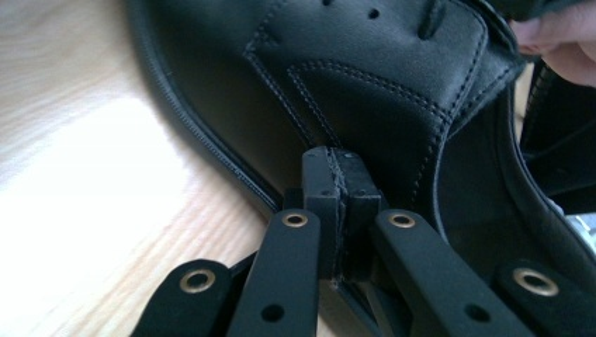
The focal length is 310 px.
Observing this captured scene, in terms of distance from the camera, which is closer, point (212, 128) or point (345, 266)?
point (345, 266)

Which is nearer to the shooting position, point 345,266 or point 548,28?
point 345,266

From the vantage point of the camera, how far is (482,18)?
0.320 feet

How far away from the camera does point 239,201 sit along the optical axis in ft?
0.495

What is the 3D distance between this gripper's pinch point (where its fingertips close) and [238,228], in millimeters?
58

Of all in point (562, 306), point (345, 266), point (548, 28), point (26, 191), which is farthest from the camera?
point (548, 28)

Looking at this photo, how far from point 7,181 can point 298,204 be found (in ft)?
0.351

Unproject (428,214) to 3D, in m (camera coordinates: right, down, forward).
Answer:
(0.042, 0.015, 0.098)

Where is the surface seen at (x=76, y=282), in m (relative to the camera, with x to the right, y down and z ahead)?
(-0.081, 0.042, 0.111)

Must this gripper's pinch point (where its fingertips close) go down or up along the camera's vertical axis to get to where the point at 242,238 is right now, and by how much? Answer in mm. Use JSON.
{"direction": "down", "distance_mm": 31}

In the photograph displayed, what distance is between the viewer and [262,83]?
115 mm

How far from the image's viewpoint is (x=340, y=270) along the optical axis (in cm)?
8.9

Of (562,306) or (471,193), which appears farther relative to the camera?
(471,193)

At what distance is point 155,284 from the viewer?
12.3 centimetres

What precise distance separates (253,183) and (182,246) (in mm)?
42

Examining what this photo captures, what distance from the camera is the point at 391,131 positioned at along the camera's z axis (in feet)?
0.328

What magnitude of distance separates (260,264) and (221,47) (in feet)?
0.297

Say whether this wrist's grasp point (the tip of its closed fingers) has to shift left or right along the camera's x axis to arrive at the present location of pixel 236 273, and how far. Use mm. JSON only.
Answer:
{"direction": "left", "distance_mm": 23}

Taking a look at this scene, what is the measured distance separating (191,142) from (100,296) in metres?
0.073

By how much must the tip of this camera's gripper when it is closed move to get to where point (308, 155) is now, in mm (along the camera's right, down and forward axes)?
(-6, -7, -5)

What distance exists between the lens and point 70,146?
0.402 ft

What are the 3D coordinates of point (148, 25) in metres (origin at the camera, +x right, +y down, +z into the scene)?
(-0.072, -0.069, 0.145)

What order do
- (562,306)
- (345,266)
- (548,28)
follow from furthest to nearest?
(548,28)
(345,266)
(562,306)

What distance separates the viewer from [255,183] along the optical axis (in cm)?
14.5

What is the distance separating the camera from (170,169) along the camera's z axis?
139 millimetres

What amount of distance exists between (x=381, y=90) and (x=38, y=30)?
0.145 metres

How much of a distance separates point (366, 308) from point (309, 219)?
0.248 feet
